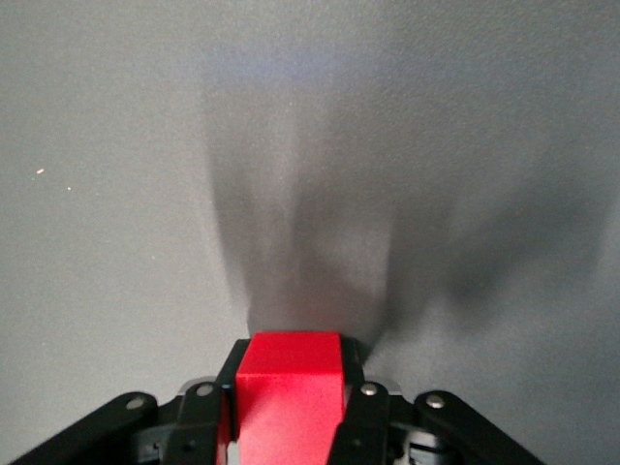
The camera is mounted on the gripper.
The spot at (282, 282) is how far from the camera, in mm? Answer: Maybe 150 mm.
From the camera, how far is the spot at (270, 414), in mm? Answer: I'd say 123 mm.
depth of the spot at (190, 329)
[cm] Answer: About 17 cm.
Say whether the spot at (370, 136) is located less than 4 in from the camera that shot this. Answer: No.
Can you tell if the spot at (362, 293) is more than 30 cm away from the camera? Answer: No.
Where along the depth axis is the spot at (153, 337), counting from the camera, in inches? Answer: Its depth is about 7 in.
